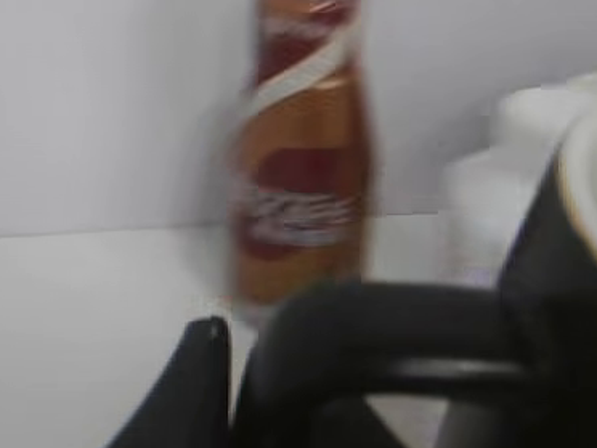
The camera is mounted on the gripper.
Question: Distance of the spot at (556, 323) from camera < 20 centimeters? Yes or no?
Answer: yes

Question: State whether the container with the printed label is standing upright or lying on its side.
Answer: It is standing upright.

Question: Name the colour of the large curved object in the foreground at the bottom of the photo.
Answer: The curved object in the foreground is black.

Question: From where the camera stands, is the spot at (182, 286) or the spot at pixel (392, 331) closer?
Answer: spot at pixel (392, 331)

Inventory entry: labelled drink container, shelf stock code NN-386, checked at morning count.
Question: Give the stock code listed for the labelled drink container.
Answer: The stock code is NN-386.

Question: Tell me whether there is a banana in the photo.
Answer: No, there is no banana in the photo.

